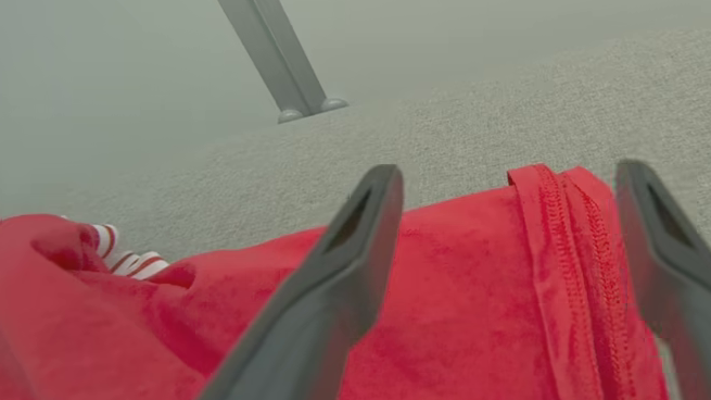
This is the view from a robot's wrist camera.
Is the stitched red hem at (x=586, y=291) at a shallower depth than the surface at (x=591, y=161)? yes
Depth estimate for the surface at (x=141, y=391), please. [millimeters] 219
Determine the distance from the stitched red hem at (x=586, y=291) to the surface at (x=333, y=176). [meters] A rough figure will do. 0.21
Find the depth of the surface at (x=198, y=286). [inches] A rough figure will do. 10
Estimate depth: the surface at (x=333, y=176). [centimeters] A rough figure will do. 36
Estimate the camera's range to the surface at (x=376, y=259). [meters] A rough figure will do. 0.09
